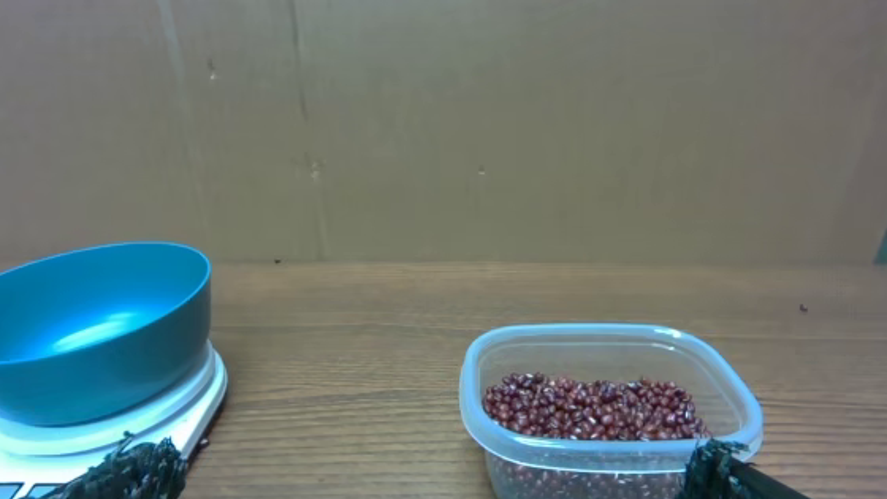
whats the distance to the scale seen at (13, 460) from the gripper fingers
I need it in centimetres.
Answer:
35.2cm
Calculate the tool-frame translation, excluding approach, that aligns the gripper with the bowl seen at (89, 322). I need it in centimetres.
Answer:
28.1cm to the left / 12.9cm down
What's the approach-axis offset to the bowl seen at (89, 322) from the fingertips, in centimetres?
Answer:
28.7cm
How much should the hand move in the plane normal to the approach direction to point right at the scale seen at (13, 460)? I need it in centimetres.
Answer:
26.4cm to the left / 16.1cm down
